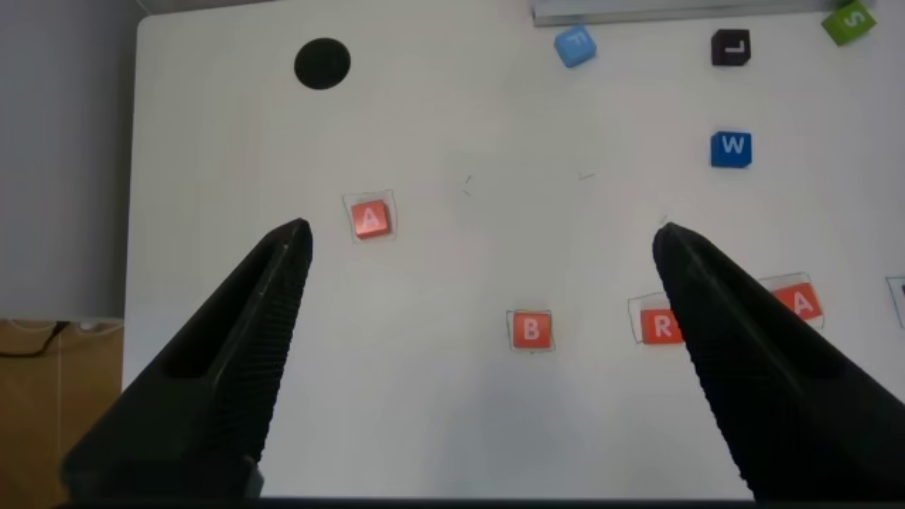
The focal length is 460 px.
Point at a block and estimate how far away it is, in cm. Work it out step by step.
Pixel: (576, 48)
Endpoints: (558, 54), (591, 38)
Span in the image = √((591 - 558)² + (54 - 38)²) = 37 px
True span ≈ 3.4 cm
Distance = focal length · true span / span in the image = 460 · 3.4 / 37 = 42.3 cm
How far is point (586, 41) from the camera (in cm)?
43.8
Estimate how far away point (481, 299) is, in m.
0.417
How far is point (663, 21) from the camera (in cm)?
45.7
